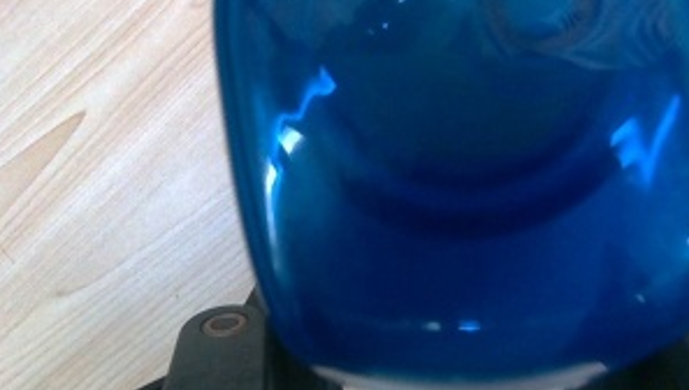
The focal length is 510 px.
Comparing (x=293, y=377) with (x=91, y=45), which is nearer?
(x=293, y=377)

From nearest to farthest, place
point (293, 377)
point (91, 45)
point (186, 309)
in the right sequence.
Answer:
point (293, 377), point (186, 309), point (91, 45)

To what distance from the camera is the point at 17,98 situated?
0.748 ft

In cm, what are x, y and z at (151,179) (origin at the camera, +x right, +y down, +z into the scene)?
(-7.7, -0.6, 21.3)

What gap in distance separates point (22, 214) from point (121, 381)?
0.265 ft

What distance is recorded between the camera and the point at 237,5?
201 millimetres

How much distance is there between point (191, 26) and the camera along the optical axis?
22.0 cm

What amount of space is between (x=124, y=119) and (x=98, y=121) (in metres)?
0.01

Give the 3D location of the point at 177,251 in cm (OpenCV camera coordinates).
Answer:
(-6.6, 2.3, 20.8)

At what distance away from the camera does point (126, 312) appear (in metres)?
0.21

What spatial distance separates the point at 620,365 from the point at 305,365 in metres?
0.05

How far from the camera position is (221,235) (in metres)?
0.20

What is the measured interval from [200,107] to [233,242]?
0.06 metres

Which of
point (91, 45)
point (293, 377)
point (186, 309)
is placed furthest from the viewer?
point (91, 45)

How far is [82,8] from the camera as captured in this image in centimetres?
22.9

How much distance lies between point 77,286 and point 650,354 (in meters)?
0.21

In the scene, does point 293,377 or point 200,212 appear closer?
point 293,377

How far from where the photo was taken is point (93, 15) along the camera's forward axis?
0.747 ft

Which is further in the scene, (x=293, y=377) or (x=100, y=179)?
(x=100, y=179)

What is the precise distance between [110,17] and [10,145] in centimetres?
6.8

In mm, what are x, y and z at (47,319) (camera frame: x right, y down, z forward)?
(-119, 51, 213)

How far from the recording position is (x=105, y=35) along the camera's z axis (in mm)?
226

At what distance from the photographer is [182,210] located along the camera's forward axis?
209mm
